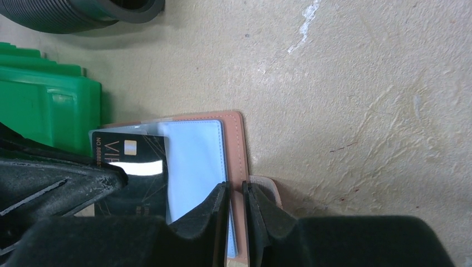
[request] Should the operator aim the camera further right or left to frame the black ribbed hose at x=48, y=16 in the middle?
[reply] Left
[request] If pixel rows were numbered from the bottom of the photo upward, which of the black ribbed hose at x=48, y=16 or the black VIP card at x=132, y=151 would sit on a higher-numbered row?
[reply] The black ribbed hose
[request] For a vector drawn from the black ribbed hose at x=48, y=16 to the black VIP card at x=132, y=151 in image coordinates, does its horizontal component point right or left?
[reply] Right
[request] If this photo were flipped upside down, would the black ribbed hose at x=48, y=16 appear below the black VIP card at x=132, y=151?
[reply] Yes
